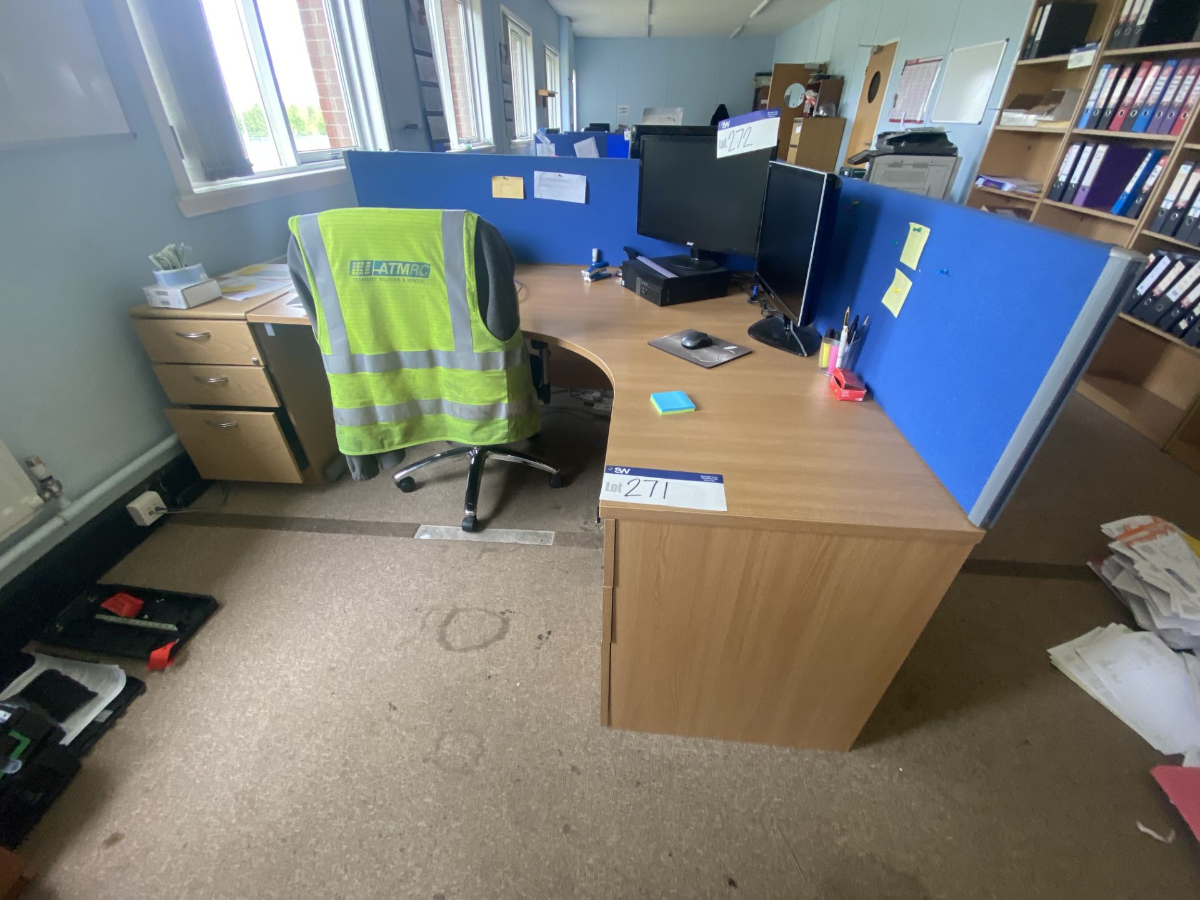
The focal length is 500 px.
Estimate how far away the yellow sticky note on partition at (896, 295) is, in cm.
110.2
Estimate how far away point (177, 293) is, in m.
1.66
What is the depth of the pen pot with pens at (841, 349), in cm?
126.5
